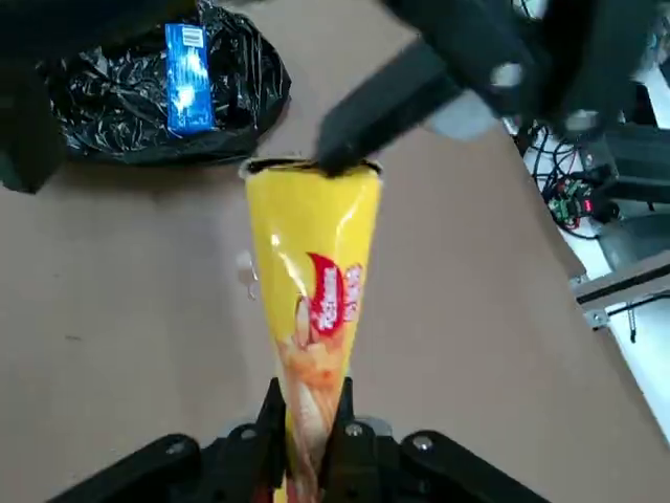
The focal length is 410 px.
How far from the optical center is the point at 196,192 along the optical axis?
1.784ft

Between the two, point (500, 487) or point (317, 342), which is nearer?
point (500, 487)

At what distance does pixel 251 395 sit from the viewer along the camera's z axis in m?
0.465

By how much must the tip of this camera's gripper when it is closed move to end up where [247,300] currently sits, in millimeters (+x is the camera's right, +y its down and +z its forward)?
(-102, 4, 349)

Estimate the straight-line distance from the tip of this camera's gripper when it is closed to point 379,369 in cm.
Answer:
36.3

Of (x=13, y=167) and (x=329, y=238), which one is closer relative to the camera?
(x=329, y=238)

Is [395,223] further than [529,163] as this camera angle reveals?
No

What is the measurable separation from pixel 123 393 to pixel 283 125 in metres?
0.415

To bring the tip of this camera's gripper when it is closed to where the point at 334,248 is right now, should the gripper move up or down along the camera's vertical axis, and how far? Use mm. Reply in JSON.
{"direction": "up", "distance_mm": 56}

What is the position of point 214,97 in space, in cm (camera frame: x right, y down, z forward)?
(-16.5, -21.0, 54.6)

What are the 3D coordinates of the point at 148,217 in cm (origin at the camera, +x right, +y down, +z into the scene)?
(-24.2, -4.6, 51.9)

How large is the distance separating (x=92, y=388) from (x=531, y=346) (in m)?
0.544

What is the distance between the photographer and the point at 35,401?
424 millimetres

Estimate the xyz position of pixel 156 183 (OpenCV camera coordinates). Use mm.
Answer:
(-240, -92, 538)

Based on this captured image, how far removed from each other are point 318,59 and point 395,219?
12.23 inches

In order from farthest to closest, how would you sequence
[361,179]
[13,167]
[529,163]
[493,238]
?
[529,163] > [493,238] > [13,167] > [361,179]

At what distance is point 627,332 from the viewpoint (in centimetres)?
57.4

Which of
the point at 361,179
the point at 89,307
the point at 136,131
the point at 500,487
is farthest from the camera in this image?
the point at 136,131

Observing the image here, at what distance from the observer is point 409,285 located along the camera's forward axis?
55.2cm

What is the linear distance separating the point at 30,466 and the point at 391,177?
0.549 m

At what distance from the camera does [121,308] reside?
0.474m

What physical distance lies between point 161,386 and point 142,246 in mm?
172

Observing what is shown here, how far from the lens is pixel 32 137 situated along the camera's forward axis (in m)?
0.137

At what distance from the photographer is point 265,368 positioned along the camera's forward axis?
0.478m

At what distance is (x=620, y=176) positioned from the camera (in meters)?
0.636

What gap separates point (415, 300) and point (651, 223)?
0.426m

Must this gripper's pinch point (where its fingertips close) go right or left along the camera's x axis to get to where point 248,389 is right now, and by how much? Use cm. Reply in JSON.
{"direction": "left", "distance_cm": 9.3}
